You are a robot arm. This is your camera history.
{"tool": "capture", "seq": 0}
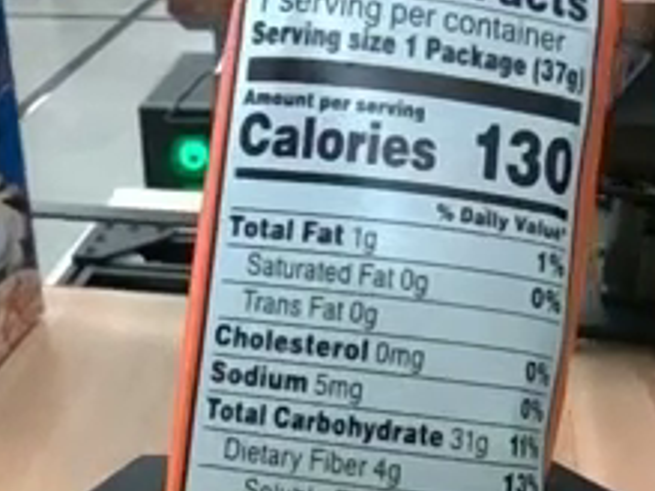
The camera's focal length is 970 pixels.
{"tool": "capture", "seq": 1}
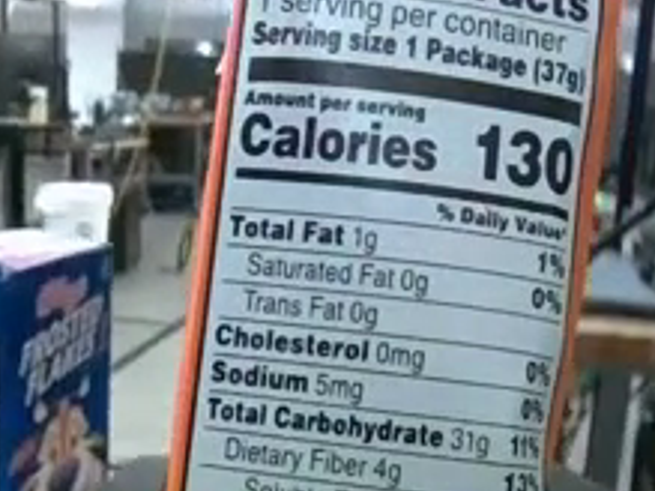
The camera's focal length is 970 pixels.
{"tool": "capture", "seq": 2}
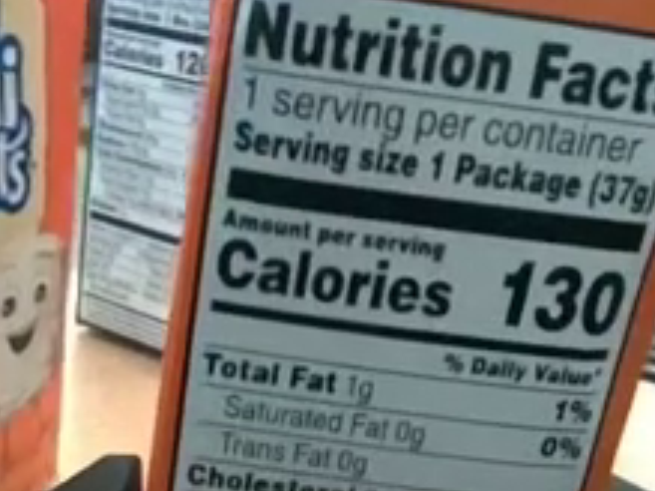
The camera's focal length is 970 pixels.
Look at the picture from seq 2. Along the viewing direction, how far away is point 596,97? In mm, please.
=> The estimated depth of point 596,97 from the camera is 75mm.
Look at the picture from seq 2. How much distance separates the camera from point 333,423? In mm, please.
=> The estimated depth of point 333,423 from the camera is 82mm.
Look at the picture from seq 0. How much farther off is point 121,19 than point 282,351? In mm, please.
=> Depth-wise, point 121,19 exceeds point 282,351 by 4691mm.
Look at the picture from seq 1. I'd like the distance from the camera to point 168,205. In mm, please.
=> The depth of point 168,205 is 6729mm.
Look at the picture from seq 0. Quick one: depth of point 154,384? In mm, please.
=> The depth of point 154,384 is 306mm.
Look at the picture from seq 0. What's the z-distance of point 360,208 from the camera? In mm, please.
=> The distance from the camera to point 360,208 comes out to 93mm.
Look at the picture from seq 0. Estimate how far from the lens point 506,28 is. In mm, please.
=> Point 506,28 sits 98mm from the camera.
